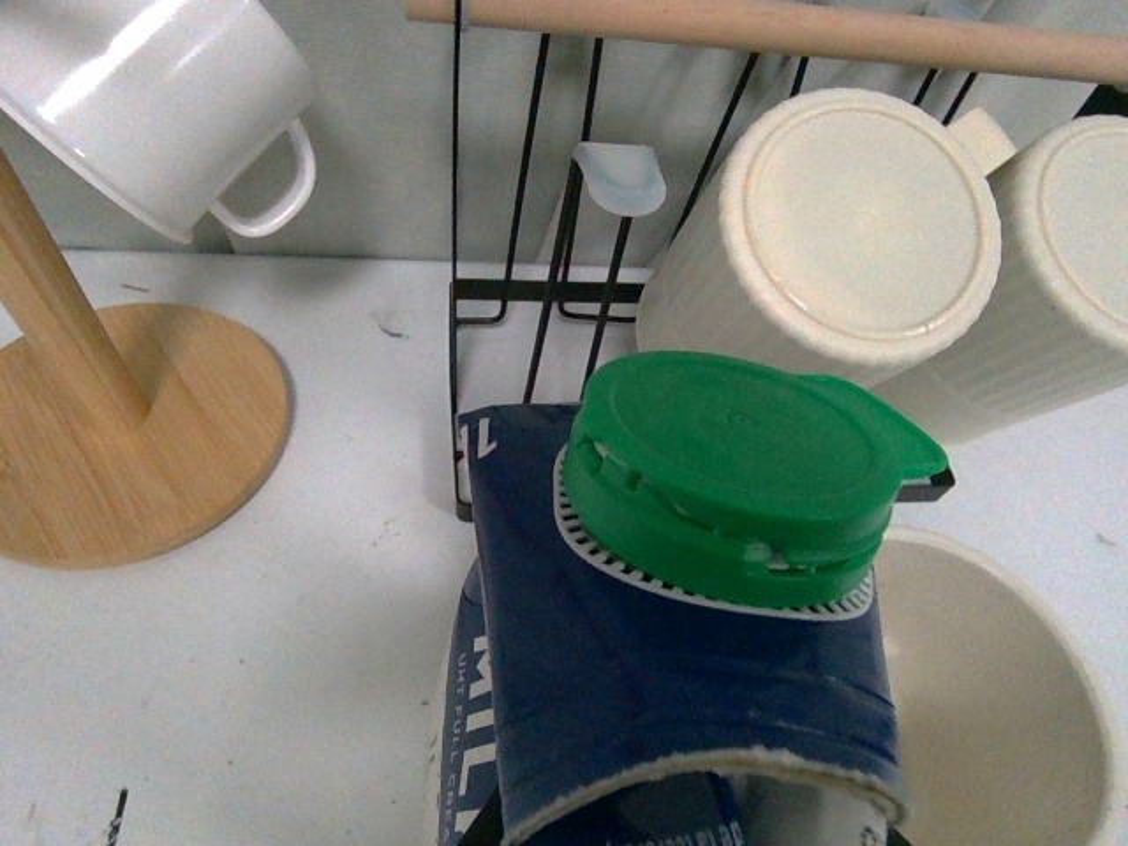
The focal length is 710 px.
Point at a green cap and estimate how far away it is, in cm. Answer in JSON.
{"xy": [741, 457], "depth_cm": 7.7}
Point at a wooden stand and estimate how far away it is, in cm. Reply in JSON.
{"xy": [122, 443], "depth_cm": 26.7}
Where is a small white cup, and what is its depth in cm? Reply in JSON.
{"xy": [178, 90], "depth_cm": 18.6}
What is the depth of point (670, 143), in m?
0.297
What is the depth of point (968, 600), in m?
0.209
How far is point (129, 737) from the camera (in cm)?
22.1
